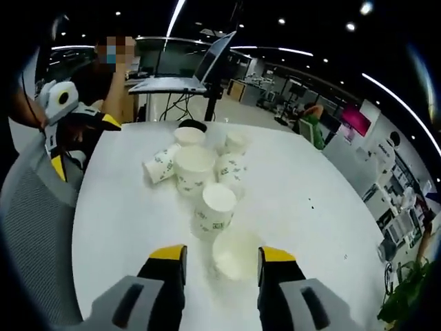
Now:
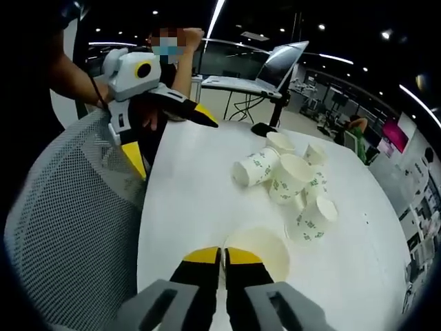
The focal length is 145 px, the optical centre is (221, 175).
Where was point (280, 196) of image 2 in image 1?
[184, 189]
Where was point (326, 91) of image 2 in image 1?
[284, 83]
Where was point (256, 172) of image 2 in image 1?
[158, 169]
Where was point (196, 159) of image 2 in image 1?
[118, 162]
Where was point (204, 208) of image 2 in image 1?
[116, 205]
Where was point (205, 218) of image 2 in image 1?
[116, 214]
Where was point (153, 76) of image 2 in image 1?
[71, 100]
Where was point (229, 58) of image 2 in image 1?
[188, 56]
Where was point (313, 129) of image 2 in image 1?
[269, 120]
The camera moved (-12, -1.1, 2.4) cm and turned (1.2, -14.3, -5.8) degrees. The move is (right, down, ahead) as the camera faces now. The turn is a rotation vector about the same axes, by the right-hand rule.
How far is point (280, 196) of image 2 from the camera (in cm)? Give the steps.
In image 1: (184, 189)
Lens distortion: too large to triangulate
Depth ~ 26.2 cm
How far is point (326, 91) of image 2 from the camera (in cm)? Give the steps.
In image 1: (284, 83)
Lens distortion: too large to triangulate
Depth ~ 324.8 cm
